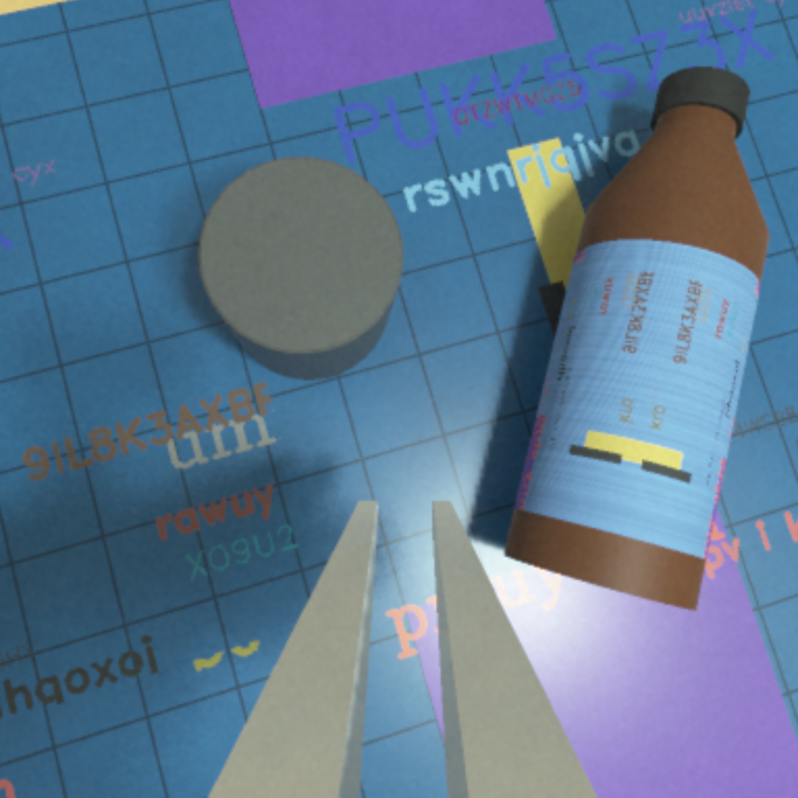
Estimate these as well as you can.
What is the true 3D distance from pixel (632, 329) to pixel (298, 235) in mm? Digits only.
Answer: 101
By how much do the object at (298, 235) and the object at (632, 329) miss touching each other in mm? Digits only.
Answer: 54
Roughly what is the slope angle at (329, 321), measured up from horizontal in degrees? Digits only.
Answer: 0
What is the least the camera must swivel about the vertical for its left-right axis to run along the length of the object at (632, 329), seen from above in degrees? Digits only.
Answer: 75
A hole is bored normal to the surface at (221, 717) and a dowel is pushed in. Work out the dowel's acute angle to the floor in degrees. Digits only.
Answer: 90
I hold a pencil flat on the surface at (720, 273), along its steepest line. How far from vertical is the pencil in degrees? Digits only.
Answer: 79
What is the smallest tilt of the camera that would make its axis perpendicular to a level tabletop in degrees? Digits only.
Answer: 8
